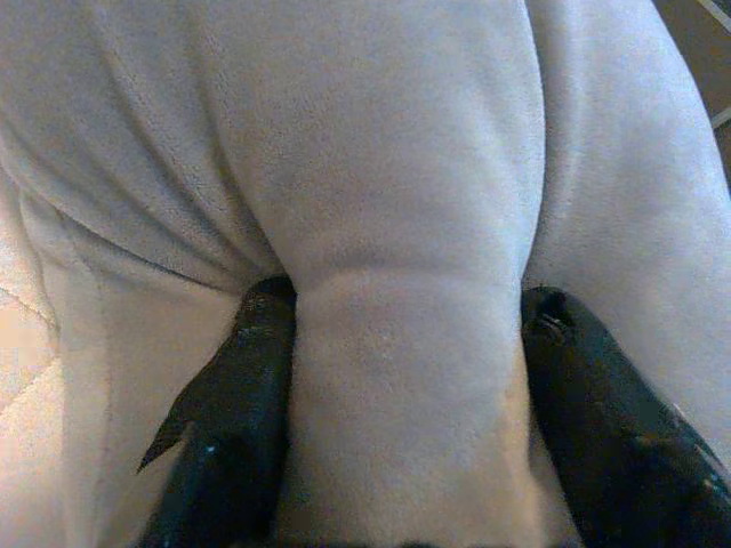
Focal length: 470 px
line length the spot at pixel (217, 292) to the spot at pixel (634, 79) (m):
0.095
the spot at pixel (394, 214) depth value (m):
0.069
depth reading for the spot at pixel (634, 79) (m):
0.093
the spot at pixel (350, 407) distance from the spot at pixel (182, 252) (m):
0.051
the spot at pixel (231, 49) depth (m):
0.073
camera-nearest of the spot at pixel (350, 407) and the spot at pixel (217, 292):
spot at pixel (350, 407)
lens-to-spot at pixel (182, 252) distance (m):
0.094
